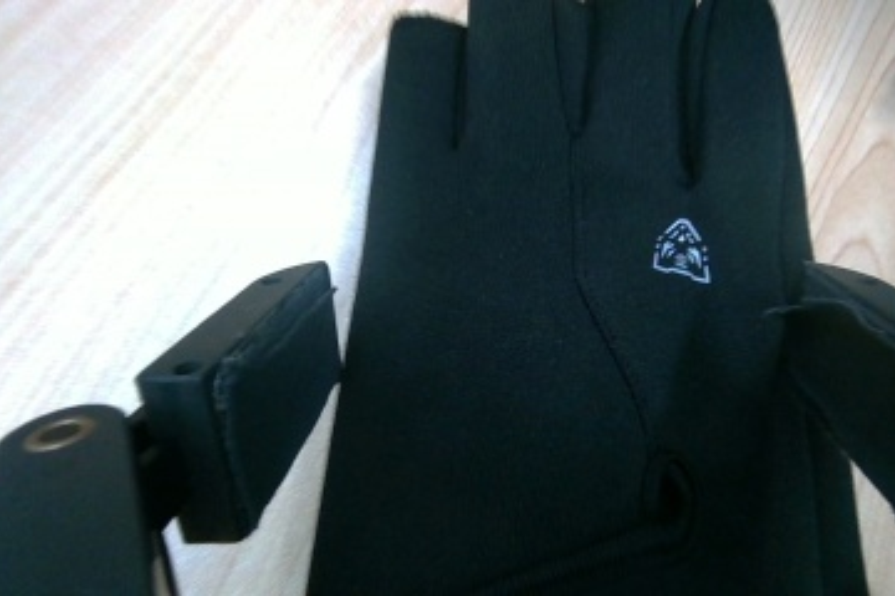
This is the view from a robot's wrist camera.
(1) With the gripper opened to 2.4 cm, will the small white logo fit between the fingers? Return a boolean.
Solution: true
